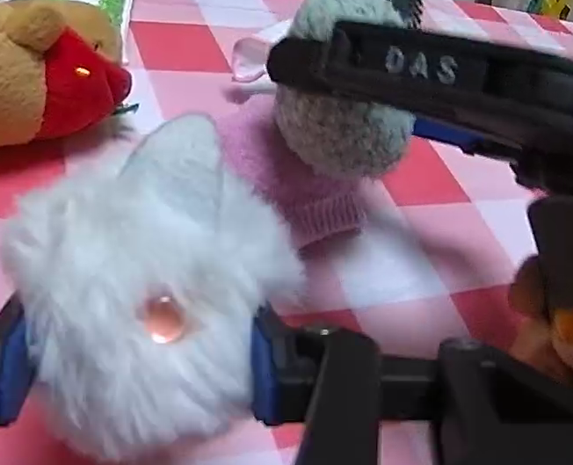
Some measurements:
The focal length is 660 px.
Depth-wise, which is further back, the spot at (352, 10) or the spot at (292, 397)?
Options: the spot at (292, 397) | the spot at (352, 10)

the spot at (352, 10)

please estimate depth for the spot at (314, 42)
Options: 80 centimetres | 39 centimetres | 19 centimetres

19 centimetres

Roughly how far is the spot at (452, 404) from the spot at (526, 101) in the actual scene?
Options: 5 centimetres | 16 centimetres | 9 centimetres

9 centimetres

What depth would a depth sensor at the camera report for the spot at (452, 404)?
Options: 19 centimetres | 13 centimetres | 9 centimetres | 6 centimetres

9 centimetres

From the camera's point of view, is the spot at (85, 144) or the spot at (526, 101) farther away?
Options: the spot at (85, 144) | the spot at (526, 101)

the spot at (85, 144)

